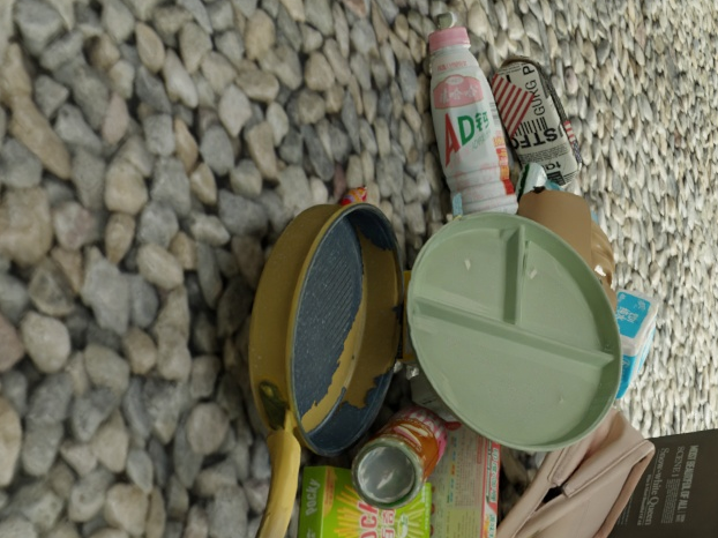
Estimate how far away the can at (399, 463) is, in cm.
87.7
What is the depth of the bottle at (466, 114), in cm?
107.5
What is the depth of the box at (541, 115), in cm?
122.6
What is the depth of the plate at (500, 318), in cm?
96.2
